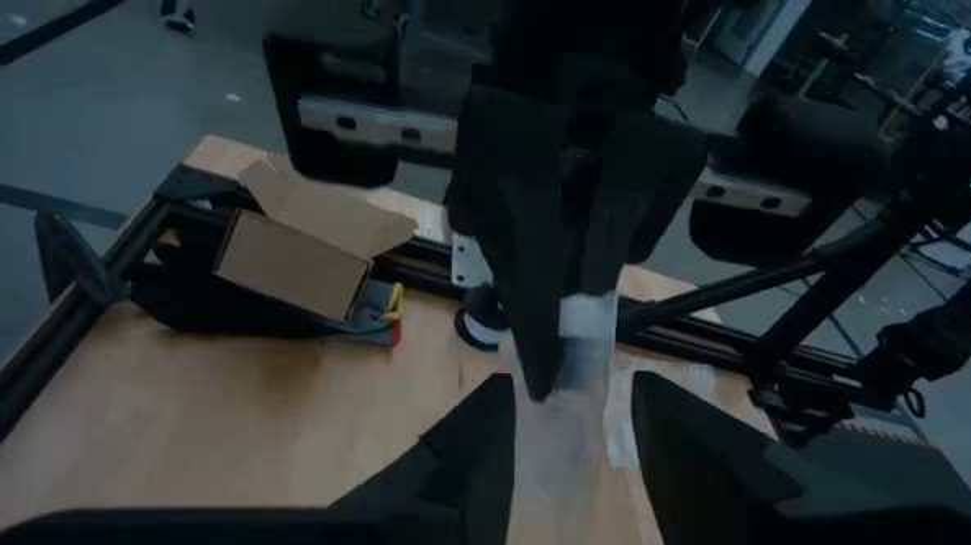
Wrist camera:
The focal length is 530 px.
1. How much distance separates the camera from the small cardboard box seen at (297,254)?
approximately 40.3 centimetres
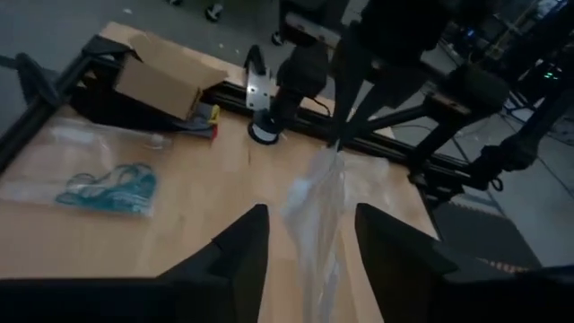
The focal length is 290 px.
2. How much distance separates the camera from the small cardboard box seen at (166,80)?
approximately 40.2 centimetres
